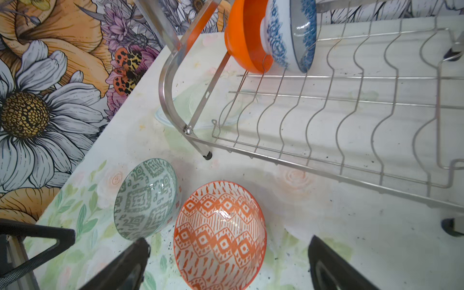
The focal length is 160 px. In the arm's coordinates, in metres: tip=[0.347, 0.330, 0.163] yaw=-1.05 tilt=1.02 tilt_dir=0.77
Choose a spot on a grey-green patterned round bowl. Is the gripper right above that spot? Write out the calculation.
Grey-green patterned round bowl: at (147, 204)
Spot straight below the gripper: (259, 247)
Offset right in the image: about -0.204 m
Offset up in the image: about 0.065 m
Image right, in the arm's axes = (cos(yaw), sin(yaw)) = (cos(-1.05), sin(-1.05)) = (0.498, -0.867)
Image up, in the arm's axes = (-sin(yaw), cos(yaw)) = (0.867, 0.498)
Move = offset right * image right + offset up * image up = -0.204 * (0.498, -0.867) + 0.065 * (0.867, 0.498) = (-0.045, 0.209) m
New position = tip + move = (0.347, 0.330) + (-0.045, 0.209) = (0.302, 0.539) m
Length of the move = sqrt((-0.045)^2 + 0.209^2) = 0.214 m
Lined up (within 0.02 m)? 0.214 >= 0.02, so no
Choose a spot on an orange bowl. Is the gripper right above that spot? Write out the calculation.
Orange bowl: at (243, 45)
Spot straight below the gripper: (259, 247)
Offset right in the image: about 0.015 m (measured parallel to the ground, though from here the point appears left of the landing spot)
Offset up in the image: about 0.231 m
Image right, in the arm's axes = (cos(yaw), sin(yaw)) = (cos(-1.05), sin(-1.05)) = (0.498, -0.867)
Image up, in the arm's axes = (-sin(yaw), cos(yaw)) = (0.867, 0.498)
Move = offset right * image right + offset up * image up = 0.015 * (0.498, -0.867) + 0.231 * (0.867, 0.498) = (0.208, 0.102) m
New position = tip + move = (0.347, 0.330) + (0.208, 0.102) = (0.555, 0.432) m
Length of the move = sqrt(0.208^2 + 0.102^2) = 0.232 m
Lined up (within 0.02 m)? 0.232 >= 0.02, so no
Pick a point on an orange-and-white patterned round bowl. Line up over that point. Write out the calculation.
Orange-and-white patterned round bowl: at (220, 232)
Spot straight below the gripper: (259, 247)
Offset right in the image: about -0.064 m
Offset up in the image: about 0.019 m
Image right, in the arm's axes = (cos(yaw), sin(yaw)) = (cos(-1.05), sin(-1.05)) = (0.498, -0.867)
Image up, in the arm's axes = (-sin(yaw), cos(yaw)) = (0.867, 0.498)
Move = offset right * image right + offset up * image up = -0.064 * (0.498, -0.867) + 0.019 * (0.867, 0.498) = (-0.015, 0.065) m
New position = tip + move = (0.347, 0.330) + (-0.015, 0.065) = (0.332, 0.395) m
Length of the move = sqrt((-0.015)^2 + 0.065^2) = 0.067 m
Lined up before moving (within 0.02 m)? 0.067 >= 0.02, so no
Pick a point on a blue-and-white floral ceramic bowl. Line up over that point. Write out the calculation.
Blue-and-white floral ceramic bowl: at (289, 27)
Spot straight below the gripper: (259, 247)
Offset right in the image: about 0.072 m
Offset up in the image: about 0.208 m
Image right, in the arm's axes = (cos(yaw), sin(yaw)) = (cos(-1.05), sin(-1.05)) = (0.498, -0.867)
Image up, in the arm's axes = (-sin(yaw), cos(yaw)) = (0.867, 0.498)
Move = offset right * image right + offset up * image up = 0.072 * (0.498, -0.867) + 0.208 * (0.867, 0.498) = (0.216, 0.041) m
New position = tip + move = (0.347, 0.330) + (0.216, 0.041) = (0.563, 0.371) m
Length of the move = sqrt(0.216^2 + 0.041^2) = 0.220 m
Lined up before moving (within 0.02 m)? 0.220 >= 0.02, so no
